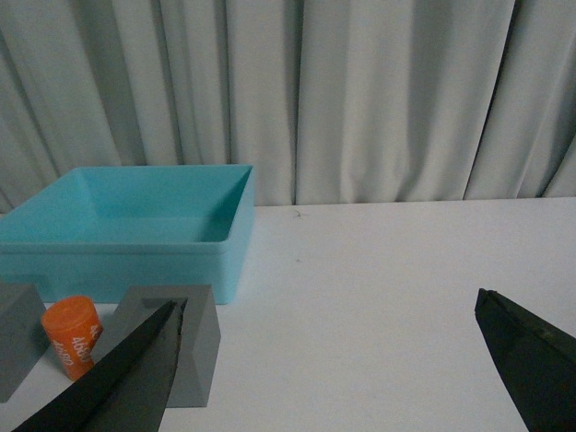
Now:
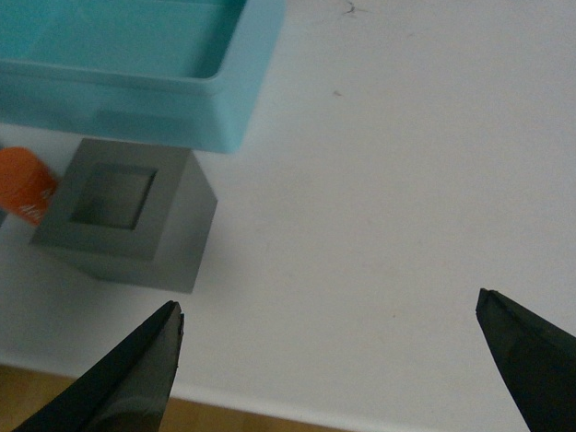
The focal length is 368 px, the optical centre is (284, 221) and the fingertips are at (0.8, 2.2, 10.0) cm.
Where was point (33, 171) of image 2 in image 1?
[90, 311]
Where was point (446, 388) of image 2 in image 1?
out of view
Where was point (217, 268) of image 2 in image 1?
[226, 383]
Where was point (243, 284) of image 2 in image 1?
[249, 392]
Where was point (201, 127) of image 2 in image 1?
[210, 281]
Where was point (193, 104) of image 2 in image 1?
[207, 262]
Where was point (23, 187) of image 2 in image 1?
[81, 321]
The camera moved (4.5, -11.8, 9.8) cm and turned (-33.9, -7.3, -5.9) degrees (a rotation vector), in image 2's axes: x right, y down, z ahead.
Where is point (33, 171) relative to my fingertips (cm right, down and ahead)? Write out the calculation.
Same point in image 1: (90, 311)
Lens distortion: small
Without the rotation = (90, 311) rotated by (33.9, 7.3, 5.9) degrees = (143, 69)
Shift in x = 143 - 33 = 110 px
Pixels from centre = 143 - 284 = -141 px
Depth = (focal length · move right - pixels from centre · move ahead) / shift = (368 · 4.5 - (-141) · 9.8) / 110 = (1656 - (-1381.8)) / 110 = 3037.8 / 110 = 27.6 cm
Right of the camera ≈ -19.0 cm
Down from the camera ≈ -3.8 cm
Offset = (right, down, depth) - fingertips = (-19.0, -3.8, 27.6) - (0.8, 2.2, 10.0) = (-19.8, -6.0, 17.6) cm
Would closing now pinch that exact spot? no
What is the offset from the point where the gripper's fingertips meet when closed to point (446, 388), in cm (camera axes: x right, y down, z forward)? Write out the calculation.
Same point in image 1: out of view, so can't triangulate
Estimated depth ≈ 26.7 cm
Right of the camera ≈ 11.9 cm
Down from the camera ≈ 12.2 cm
Offset = (right, down, depth) - fingertips = (11.9, 12.2, 26.7) - (0.8, 2.2, 10.0) = (11.1, 10.0, 16.7) cm
Would closing now pinch that exact spot? no
